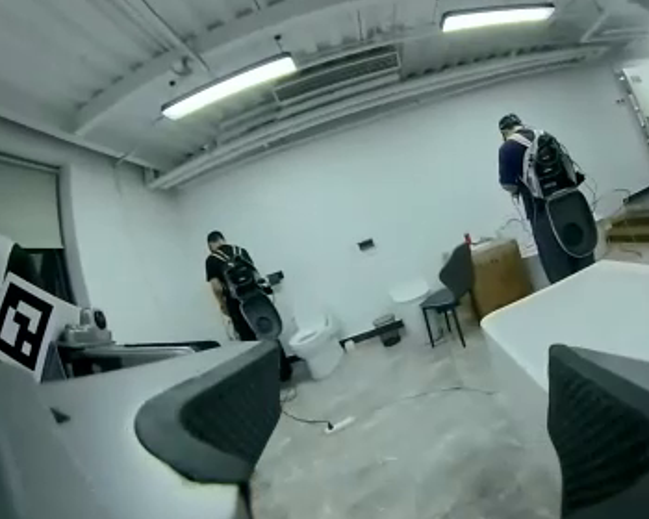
Input: How far away does the surface at column 475, row 112 sit from the point where this was shot?
A. 9 feet
B. 6 feet
C. 14 feet
Output: A
Input: Distance from the surface at column 262, row 225 to the surface at column 204, row 245?
A. 3 feet
B. 5 feet
C. 8 feet
D. 2 feet
Output: A
Input: Tell me the distance from the camera to the surface at column 210, row 84.
A. 4 feet
B. 6 feet
Output: B
Input: how far is it the surface at column 620, row 221 to the surface at column 475, row 112
A. 5 feet
B. 7 feet
Output: B
Input: Distance of the surface at column 210, row 84 relative to the surface at column 449, row 186?
A. 3 feet
B. 4 feet
C. 8 feet
D. 6 feet
Output: C
Input: What's the depth of the surface at column 620, row 221 in this frame?
A. 3 feet
B. 7 feet
C. 5 feet
Output: B
Input: which of the surface at column 356, row 117 and the surface at column 204, row 245 does the camera see from farther away
A. the surface at column 204, row 245
B. the surface at column 356, row 117
Output: A
